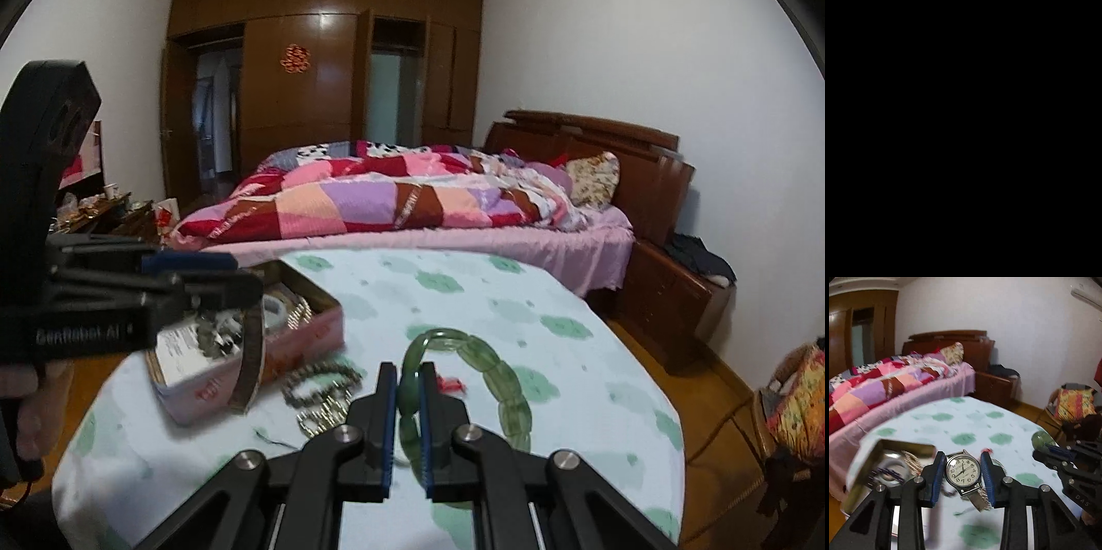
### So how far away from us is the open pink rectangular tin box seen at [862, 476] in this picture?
Roughly 17.3cm.

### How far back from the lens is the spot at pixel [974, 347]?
Roughly 168.7cm from the viewpoint.

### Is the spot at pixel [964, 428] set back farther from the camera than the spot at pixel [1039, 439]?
Yes

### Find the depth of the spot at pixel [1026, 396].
Estimated at 182.5cm.

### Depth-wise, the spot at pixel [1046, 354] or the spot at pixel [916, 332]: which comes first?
The spot at pixel [1046, 354].

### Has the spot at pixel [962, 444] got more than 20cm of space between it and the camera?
Yes

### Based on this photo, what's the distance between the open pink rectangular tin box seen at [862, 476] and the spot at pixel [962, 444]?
~25.7cm

